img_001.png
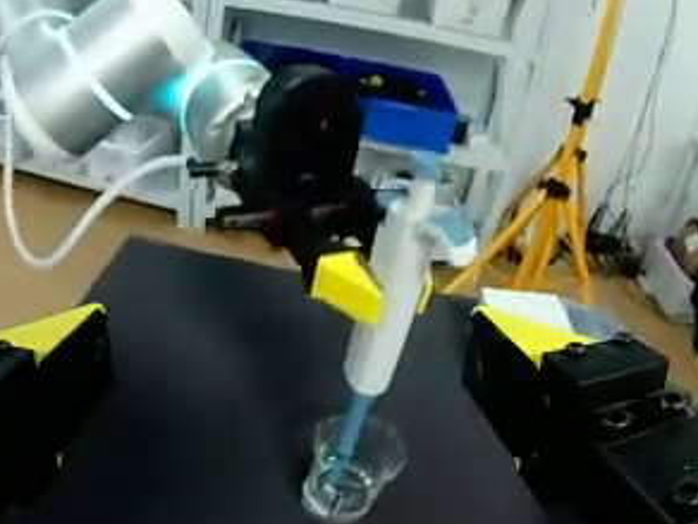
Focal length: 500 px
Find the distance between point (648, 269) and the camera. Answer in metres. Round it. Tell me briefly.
2.2m or so.

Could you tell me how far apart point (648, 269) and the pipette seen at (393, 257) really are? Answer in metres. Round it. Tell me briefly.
Estimated: 2.5m.

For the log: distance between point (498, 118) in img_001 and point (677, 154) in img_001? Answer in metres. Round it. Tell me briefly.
1.2m or so.

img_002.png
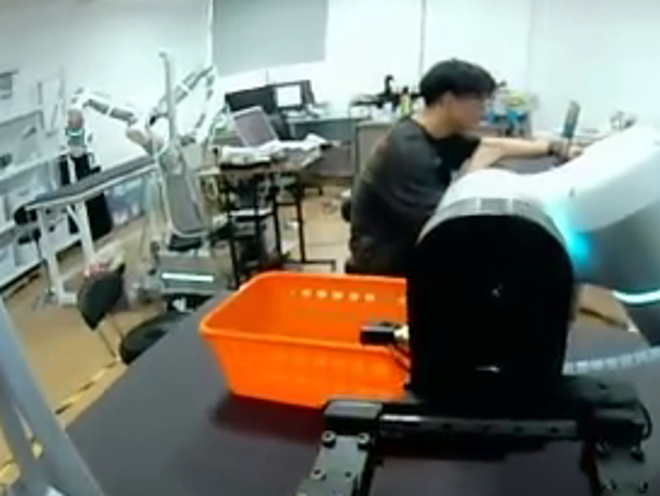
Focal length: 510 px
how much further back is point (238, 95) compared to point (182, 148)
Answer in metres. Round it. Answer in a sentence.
The gap is 2.8m.

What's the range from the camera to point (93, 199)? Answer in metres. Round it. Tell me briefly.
4.9m.

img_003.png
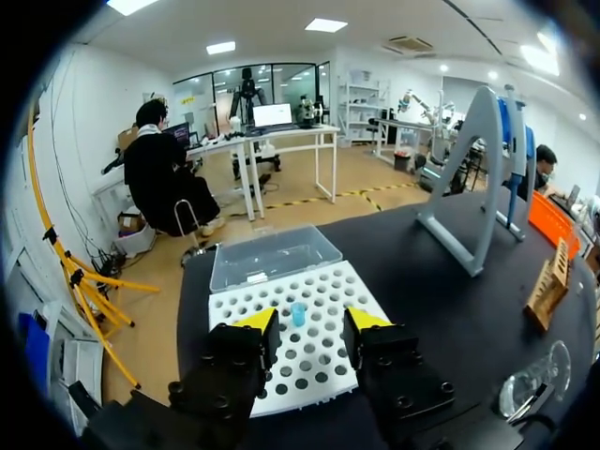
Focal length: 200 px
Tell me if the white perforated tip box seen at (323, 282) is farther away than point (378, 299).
No.

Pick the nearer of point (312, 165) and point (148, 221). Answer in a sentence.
That would be point (148, 221).

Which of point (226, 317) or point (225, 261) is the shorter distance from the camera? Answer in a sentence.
Pretty sure it's point (226, 317).

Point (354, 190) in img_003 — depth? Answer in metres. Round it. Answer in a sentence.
It's about 2.2m away.

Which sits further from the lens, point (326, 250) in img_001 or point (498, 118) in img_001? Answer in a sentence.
My answer is point (498, 118) in img_001.

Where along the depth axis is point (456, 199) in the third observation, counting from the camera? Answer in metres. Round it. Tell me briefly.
0.4m.

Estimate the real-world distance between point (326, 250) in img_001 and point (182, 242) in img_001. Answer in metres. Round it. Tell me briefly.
approx 1.7m

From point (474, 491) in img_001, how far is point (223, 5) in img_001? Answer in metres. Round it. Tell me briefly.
Estimated: 1.6m.

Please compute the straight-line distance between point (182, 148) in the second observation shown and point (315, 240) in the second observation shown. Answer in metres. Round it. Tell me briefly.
Roughly 1.2m in a straight line.

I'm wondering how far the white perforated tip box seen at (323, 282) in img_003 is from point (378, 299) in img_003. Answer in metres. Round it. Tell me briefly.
Looks like 0.1m.

